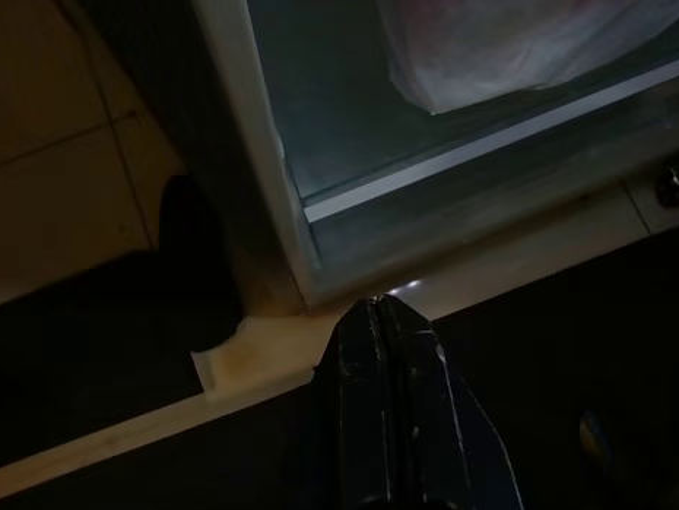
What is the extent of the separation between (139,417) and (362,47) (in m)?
0.447

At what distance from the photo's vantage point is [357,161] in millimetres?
395

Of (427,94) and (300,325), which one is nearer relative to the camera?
(427,94)

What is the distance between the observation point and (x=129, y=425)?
24.43 inches

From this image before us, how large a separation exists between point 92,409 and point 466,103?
0.498 m

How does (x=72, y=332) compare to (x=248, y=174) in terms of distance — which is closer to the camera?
(x=248, y=174)

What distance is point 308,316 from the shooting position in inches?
25.46

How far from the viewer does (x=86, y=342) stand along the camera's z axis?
0.639 meters

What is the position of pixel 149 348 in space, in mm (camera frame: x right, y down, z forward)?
(-207, 102, 639)

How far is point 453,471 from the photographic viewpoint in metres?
0.066

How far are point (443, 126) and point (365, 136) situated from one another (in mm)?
53

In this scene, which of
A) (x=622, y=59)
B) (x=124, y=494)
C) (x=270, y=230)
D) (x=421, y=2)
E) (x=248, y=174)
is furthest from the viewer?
(x=124, y=494)

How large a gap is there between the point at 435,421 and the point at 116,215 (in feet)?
2.171

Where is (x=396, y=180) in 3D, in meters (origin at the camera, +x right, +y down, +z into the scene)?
(0.037, -0.049, 0.386)

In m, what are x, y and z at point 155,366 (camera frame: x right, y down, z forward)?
(-0.199, 0.120, 0.635)

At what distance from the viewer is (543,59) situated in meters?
0.378

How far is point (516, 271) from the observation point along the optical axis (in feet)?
2.150

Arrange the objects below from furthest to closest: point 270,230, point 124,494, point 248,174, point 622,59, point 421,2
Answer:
1. point 124,494
2. point 622,59
3. point 421,2
4. point 270,230
5. point 248,174

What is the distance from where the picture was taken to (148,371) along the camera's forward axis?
633 mm

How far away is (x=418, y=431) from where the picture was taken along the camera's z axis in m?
0.071

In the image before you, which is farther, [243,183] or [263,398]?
[263,398]

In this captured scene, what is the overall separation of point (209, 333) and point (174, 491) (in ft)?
0.541

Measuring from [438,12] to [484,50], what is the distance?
0.042m
